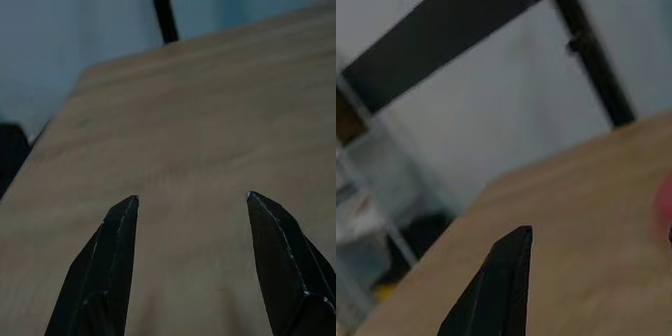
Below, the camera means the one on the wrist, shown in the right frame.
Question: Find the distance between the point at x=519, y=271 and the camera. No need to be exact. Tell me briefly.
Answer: The point at x=519, y=271 appears at a camera distance of 8 cm.

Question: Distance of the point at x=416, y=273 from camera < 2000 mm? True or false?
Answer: True.

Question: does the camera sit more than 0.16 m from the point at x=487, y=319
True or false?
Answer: False.

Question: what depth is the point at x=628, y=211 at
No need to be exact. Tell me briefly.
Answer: The point at x=628, y=211 sits 42 cm from the camera.

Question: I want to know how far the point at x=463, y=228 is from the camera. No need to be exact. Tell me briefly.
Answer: In camera coordinates, the point at x=463, y=228 has a depth of 68 cm.

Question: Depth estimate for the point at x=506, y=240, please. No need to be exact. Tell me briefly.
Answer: The point at x=506, y=240 appears at a camera distance of 10 cm.

